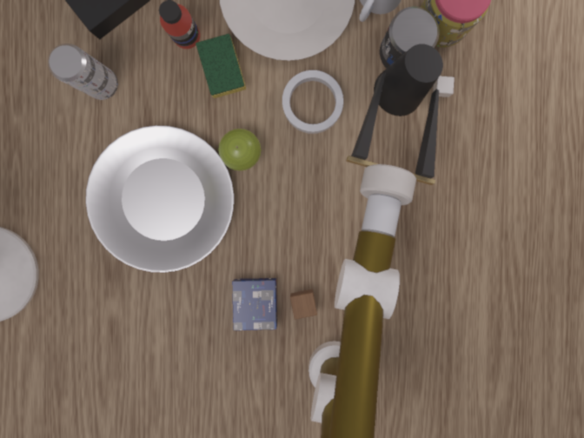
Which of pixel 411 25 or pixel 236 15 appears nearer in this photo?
pixel 411 25

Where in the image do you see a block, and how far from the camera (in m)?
[303, 304], 0.844 m

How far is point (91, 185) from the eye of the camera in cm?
86.4

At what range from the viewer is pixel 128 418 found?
89.3cm

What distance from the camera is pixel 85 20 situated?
836 millimetres

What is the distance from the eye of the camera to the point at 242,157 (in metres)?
0.820

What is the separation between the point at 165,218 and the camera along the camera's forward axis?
2.887 ft

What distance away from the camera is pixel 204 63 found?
0.847 meters

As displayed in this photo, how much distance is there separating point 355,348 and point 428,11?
495 millimetres

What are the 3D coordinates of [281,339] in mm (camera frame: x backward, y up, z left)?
(-884, -202, 18)

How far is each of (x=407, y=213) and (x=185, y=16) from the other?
46.4 centimetres

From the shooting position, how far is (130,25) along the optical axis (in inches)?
34.56

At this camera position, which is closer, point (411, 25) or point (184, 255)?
point (411, 25)

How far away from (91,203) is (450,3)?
0.631 m

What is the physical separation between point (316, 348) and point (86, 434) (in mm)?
409

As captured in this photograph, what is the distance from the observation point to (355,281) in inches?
24.92

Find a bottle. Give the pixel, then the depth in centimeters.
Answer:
[179,24], 78.7 centimeters

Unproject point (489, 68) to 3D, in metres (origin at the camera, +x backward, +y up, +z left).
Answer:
(-0.864, 0.253, -0.332)

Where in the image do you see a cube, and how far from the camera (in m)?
(444, 86), 0.840 m
